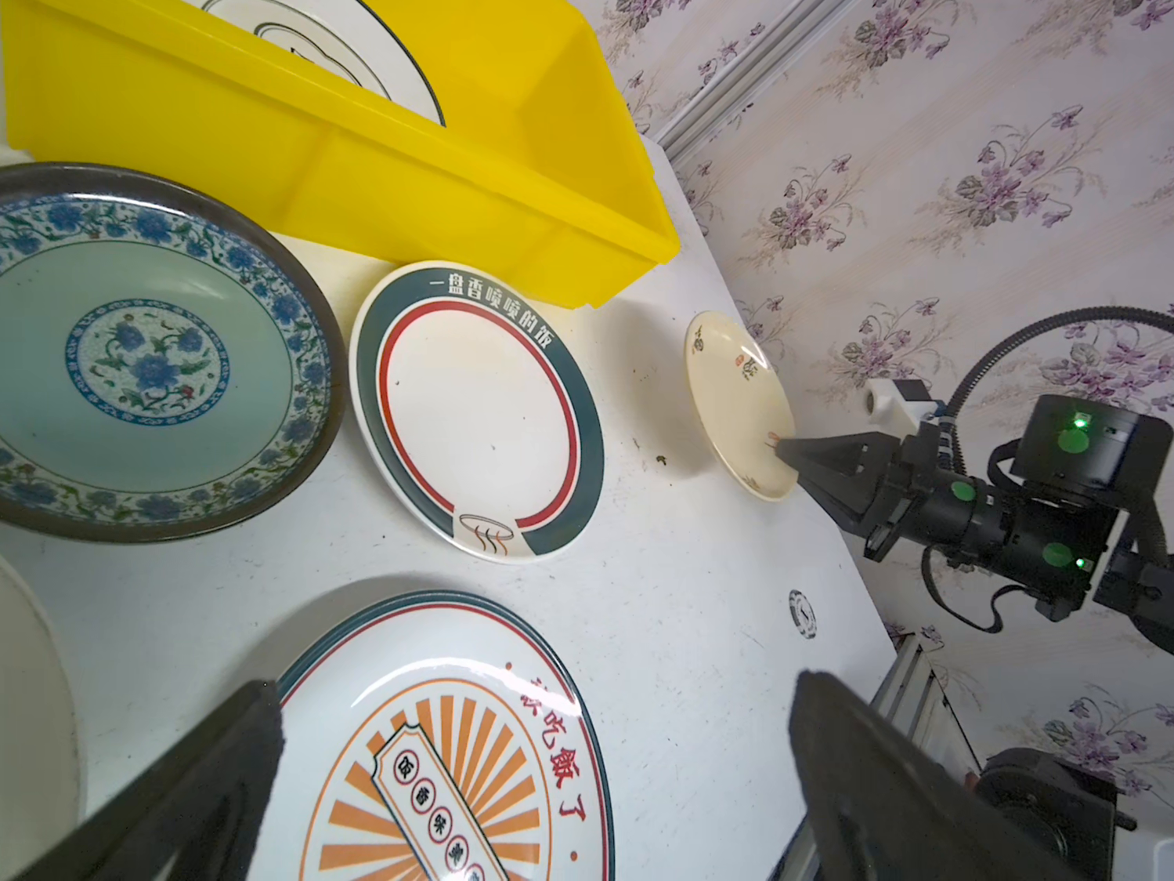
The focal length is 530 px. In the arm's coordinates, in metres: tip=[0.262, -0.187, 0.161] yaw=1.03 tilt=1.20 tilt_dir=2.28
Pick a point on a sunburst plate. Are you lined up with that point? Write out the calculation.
Sunburst plate: at (435, 788)
Going straight down, the gripper lands at: (273, 761)
Error right in the image ≈ 0.065 m
Error up in the image ≈ -0.007 m
Image right, in the arm's axes = (cos(yaw), sin(yaw)) = (cos(1.03), sin(1.03)) = (0.515, 0.857)
Image up, in the arm's axes = (-sin(yaw), cos(yaw)) = (-0.857, 0.515)
Move = error right * image right + error up * image up = 0.065 * (0.515, 0.857) + (-0.007) * (-0.857, 0.515) = (0.039, 0.052) m
New position = tip + move = (0.262, -0.187) + (0.039, 0.052) = (0.301, -0.135) m
Length of the move = sqrt(0.039^2 + 0.052^2) = 0.065 m
Lined up (within 0.02 m)? 0.065 >= 0.02, so no
